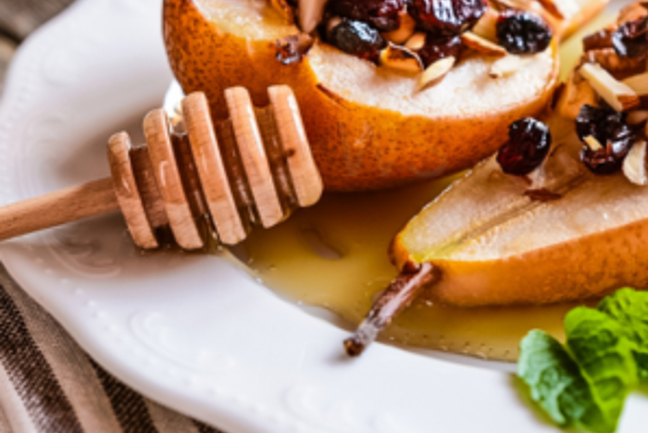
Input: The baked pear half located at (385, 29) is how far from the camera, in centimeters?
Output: Roughly 33.2 cm.
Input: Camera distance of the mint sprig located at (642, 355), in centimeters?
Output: Roughly 29.1 cm.
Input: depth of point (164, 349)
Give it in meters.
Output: Roughly 0.290 m.
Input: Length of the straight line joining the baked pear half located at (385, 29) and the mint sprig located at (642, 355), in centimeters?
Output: Roughly 8.5 cm.
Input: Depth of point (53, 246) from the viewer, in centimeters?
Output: Roughly 31.0 cm.
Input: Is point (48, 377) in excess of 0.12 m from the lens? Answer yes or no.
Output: Yes.
